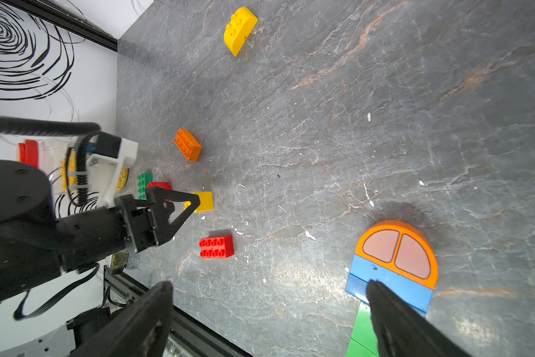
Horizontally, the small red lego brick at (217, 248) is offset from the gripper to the left.
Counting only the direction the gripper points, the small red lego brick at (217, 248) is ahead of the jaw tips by 188 millimetres.
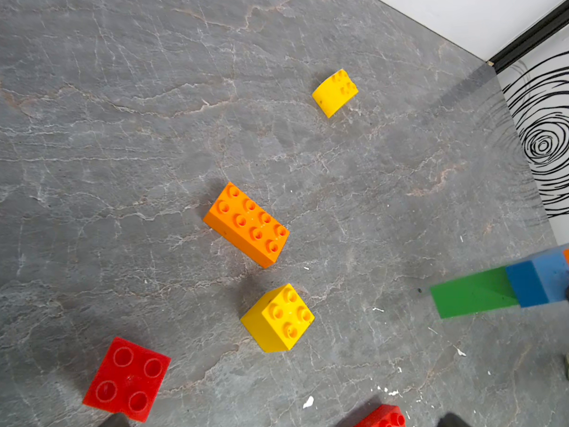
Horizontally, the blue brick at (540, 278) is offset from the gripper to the right.
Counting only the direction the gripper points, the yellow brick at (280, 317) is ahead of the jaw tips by 108 millimetres.
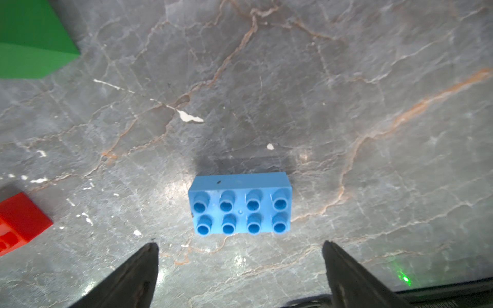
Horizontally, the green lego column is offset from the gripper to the left.
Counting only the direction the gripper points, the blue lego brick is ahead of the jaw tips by 18 millimetres.
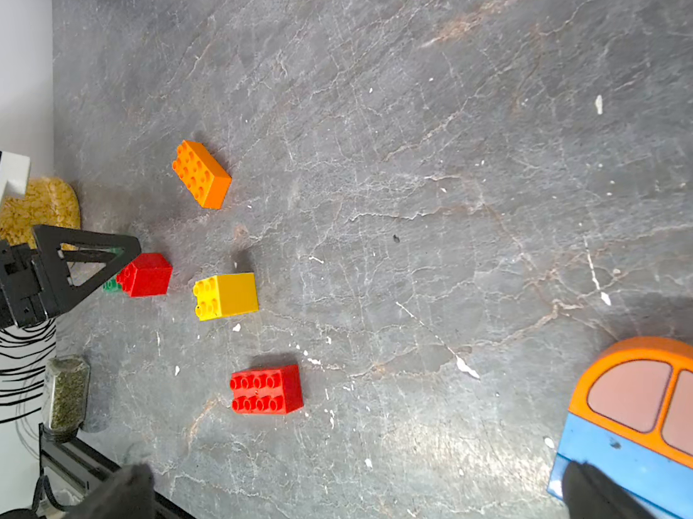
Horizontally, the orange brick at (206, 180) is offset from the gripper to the left.
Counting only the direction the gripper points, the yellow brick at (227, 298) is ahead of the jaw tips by 230 millimetres.
